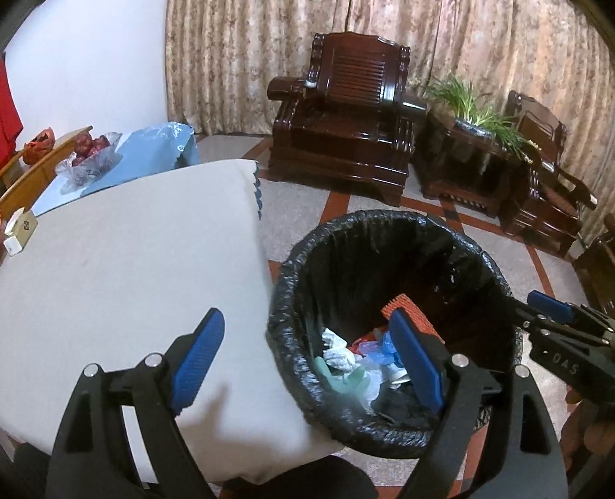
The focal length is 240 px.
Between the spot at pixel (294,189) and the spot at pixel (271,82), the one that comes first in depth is the spot at pixel (271,82).
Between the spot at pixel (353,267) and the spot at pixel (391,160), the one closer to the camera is the spot at pixel (353,267).
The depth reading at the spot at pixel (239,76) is 171 cm.
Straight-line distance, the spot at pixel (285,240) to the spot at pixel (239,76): 171 cm.
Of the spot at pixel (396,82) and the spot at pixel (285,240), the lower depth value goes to the spot at pixel (285,240).
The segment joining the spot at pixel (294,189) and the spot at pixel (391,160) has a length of 57 cm.
